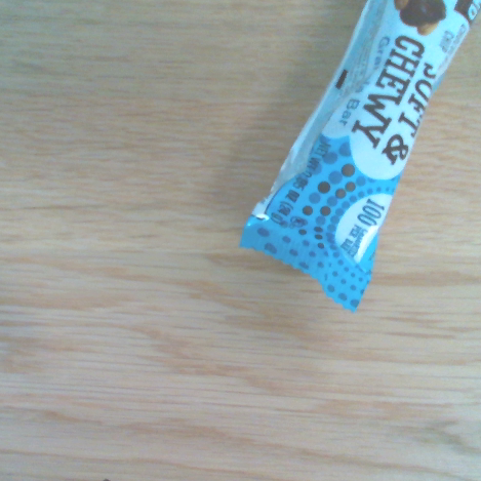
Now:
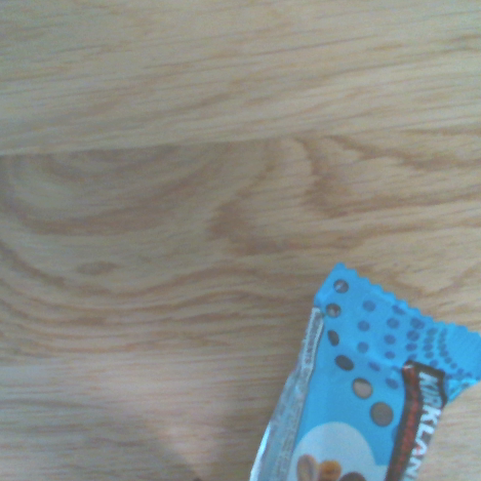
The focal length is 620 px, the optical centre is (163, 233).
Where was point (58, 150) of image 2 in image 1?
out of view
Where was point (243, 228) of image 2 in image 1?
out of view
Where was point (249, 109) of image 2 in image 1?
out of view
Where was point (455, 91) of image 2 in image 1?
out of view
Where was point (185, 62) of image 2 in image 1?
out of view
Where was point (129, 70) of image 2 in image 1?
out of view
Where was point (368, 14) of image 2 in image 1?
out of view
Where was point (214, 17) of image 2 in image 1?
out of view
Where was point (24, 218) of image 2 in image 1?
out of view
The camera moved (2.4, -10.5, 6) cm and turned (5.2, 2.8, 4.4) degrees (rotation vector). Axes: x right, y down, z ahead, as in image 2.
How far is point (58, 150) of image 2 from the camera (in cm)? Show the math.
Match in image 1: out of view, so can't triangulate
Estimated depth ≈ 15.6 cm
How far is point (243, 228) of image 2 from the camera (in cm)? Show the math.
Match in image 1: out of view, so can't triangulate
Estimated depth ≈ 15.4 cm
